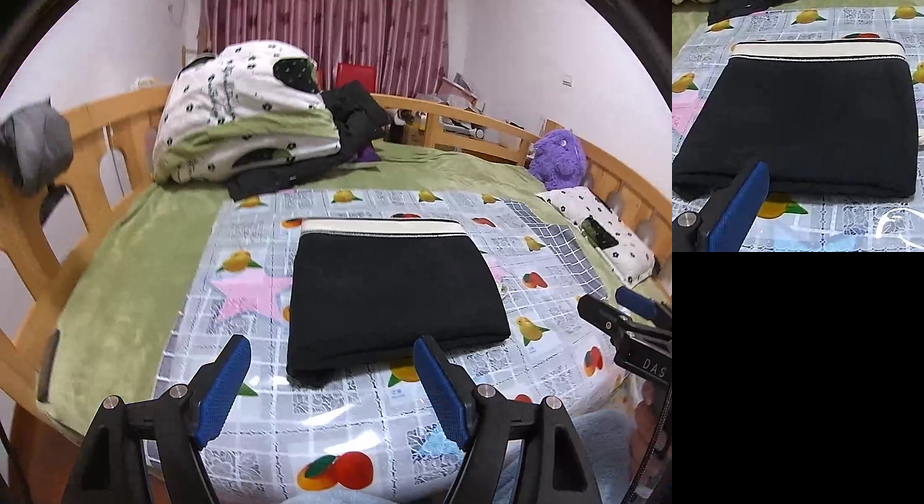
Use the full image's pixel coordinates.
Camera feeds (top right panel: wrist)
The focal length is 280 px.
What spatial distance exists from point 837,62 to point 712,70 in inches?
11.30

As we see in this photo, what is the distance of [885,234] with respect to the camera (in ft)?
0.93

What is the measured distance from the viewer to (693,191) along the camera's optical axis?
1.190 ft

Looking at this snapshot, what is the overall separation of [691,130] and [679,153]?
0.04m

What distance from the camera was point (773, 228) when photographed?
315 millimetres

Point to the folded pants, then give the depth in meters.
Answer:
(805, 126), 0.353 meters

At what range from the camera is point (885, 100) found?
347 millimetres

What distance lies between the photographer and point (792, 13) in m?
0.67

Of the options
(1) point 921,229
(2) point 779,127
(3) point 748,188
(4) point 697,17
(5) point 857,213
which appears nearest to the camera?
(3) point 748,188

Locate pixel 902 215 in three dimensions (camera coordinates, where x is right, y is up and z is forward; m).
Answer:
(0.115, -0.107, 0.293)

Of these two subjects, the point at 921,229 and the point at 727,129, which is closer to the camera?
the point at 921,229

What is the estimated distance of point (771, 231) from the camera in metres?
0.31

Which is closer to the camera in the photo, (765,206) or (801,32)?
(765,206)

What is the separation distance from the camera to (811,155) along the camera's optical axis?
1.058 ft

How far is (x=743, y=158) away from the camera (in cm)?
33.6

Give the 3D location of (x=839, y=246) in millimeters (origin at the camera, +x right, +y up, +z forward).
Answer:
(38, -135, 286)

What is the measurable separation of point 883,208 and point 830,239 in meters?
0.07

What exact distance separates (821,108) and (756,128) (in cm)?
9.1
